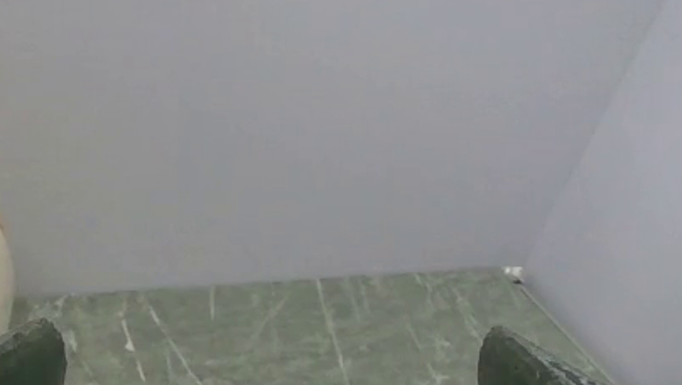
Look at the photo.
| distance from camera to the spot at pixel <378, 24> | 0.80 m |
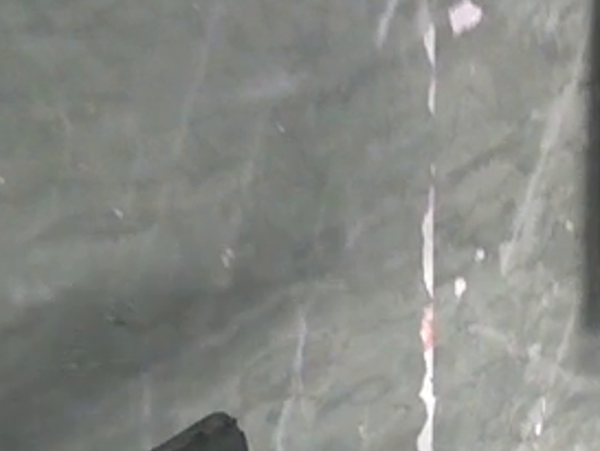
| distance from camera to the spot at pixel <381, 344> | 0.21 m |
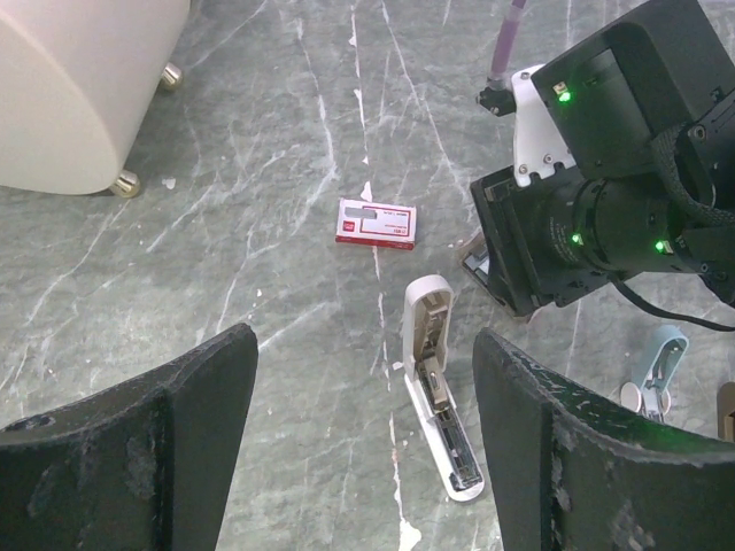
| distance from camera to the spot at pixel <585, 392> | 0.09 m |
